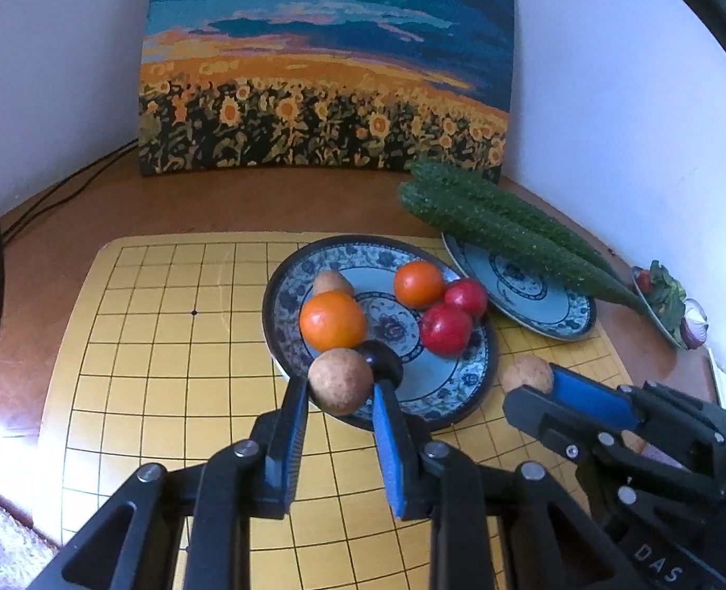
how far between the round brown fruit seen at [340, 379] and the blue patterned fruit plate seen at [476, 381]
I need it in mm.
Roughly 103mm in a straight line.
The round brown fruit seen at [340, 379] and the yellow grid board seen at [151, 345]: which one is nearer to the camera?
The round brown fruit sits closer.
What's the camera depth reading for the sunflower painting seen at [323, 78] (mm)?
That's 296mm.
Distance, the yellow grid board seen at [151, 345] to the sunflower painting seen at [323, 78] (mm)?
It comes to 316mm.
Distance, the surface at [195, 486] to the surface at [343, 373] (mm)?
Roughly 64mm in a straight line.
Hey, which is nearer the camera, the surface at [451, 352] or the surface at [343, 373]?
Going with the surface at [343, 373].
Depth to the blue patterned fruit plate seen at [476, 381], please. I need it in mm.
It's roughly 178mm from the lens.
